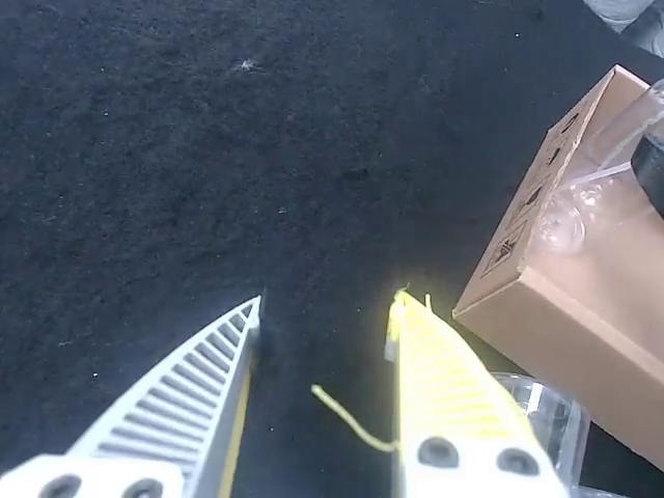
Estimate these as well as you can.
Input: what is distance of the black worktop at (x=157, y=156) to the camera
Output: Approx. 21.6 cm
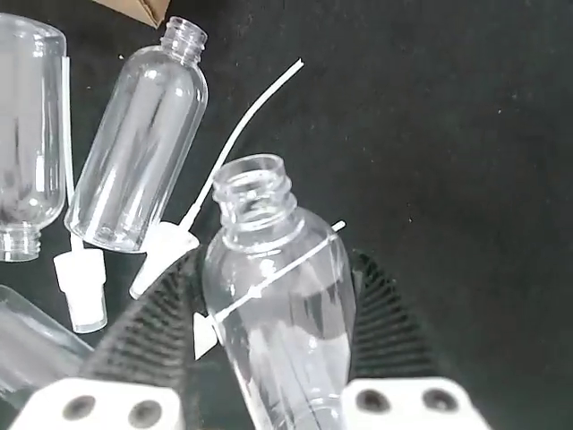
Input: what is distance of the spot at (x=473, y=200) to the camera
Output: Approx. 23.6 cm
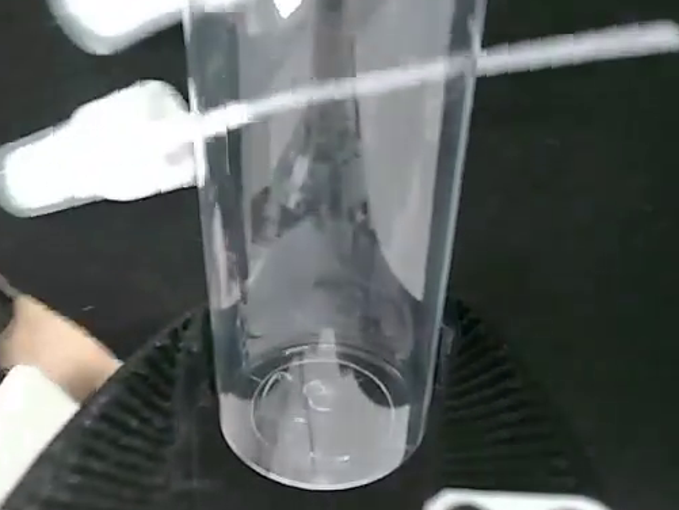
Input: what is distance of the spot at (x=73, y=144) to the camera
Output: Approx. 13.9 cm
